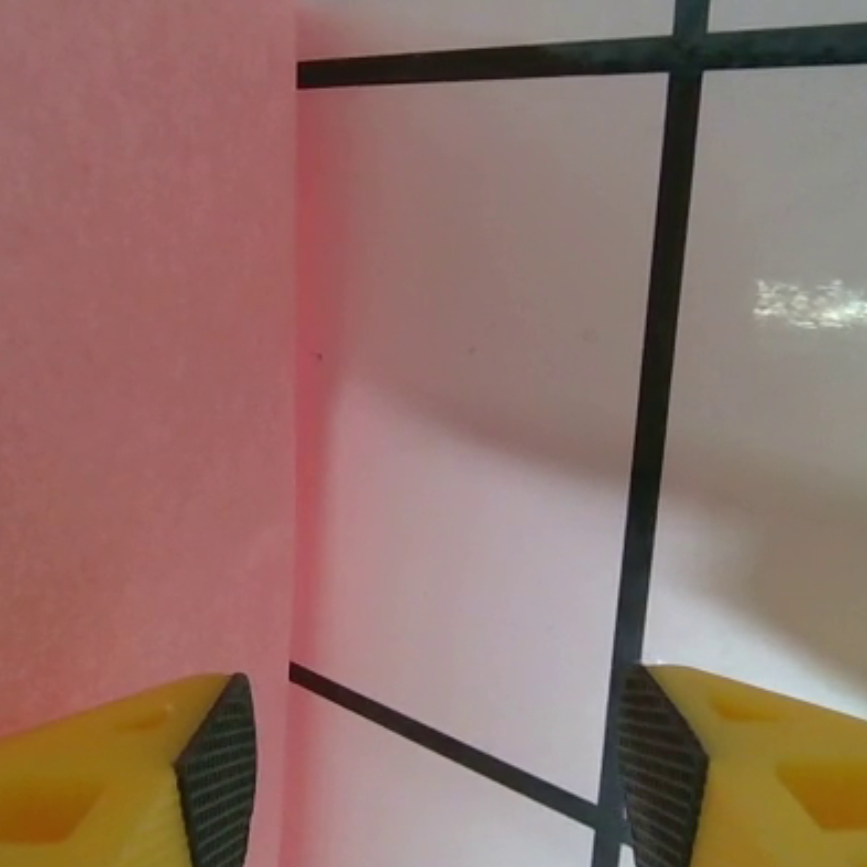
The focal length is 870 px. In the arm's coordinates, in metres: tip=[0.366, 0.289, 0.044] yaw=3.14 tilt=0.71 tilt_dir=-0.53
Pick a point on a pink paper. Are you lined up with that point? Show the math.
Pink paper: at (5, 219)
Going straight down, the gripper lands at: (574, 622)
Offset right in the picture ≈ -0.029 m
Offset up in the picture ≈ 0.053 m
Picture right, in the arm's axes = (cos(yaw), sin(yaw)) = (cos(3.14), sin(3.14)) = (-1.000, 0.002)
Picture up, in the arm's axes = (-sin(yaw), cos(yaw)) = (-0.002, -1.000)
Move = offset right * picture right + offset up * picture up = -0.029 * (-1.000, 0.002) + 0.053 * (-0.002, -1.000) = (0.029, -0.053) m
New position = tip + move = (0.366, 0.289) + (0.029, -0.053) = (0.395, 0.236) m
Length of the move = sqrt(0.029^2 + (-0.053)^2) = 0.060 m
Lined up (within 0.02 m)? 0.060 >= 0.02, so no
